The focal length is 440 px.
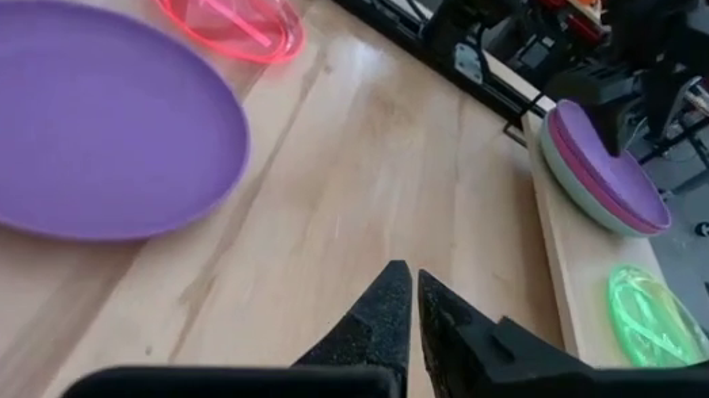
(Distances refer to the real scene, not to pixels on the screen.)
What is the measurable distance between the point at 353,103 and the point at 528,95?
40.5cm

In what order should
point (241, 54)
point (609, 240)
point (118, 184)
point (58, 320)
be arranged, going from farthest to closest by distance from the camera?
1. point (609, 240)
2. point (241, 54)
3. point (118, 184)
4. point (58, 320)

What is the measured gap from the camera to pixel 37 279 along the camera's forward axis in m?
0.228

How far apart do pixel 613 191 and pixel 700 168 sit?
4131 mm

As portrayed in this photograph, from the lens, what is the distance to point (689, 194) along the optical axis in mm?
3605

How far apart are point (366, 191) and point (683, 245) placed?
362.2 cm

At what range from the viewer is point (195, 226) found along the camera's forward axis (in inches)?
11.49

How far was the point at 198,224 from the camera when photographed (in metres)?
0.294

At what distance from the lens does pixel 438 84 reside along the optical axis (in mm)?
598

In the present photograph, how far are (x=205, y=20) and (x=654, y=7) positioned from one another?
395mm

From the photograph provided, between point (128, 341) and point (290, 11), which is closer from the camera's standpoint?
point (128, 341)

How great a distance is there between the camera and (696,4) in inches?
13.59

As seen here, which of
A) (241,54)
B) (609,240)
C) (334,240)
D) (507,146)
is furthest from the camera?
(507,146)

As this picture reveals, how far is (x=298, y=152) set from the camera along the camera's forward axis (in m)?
0.383

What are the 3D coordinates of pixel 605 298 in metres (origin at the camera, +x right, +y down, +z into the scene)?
(0.243, 0.097, 0.416)

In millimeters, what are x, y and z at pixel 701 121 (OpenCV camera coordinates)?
(2820, -633, 3467)

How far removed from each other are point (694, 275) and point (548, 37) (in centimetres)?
189.7

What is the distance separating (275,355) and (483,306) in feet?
0.673

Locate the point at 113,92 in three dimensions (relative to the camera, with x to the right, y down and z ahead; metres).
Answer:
(-0.170, -0.075, 0.311)

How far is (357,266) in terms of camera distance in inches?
13.52

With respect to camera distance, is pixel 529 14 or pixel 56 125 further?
pixel 529 14

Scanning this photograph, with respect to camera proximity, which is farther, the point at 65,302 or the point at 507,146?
the point at 507,146

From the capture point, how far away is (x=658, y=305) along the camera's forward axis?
0.443m
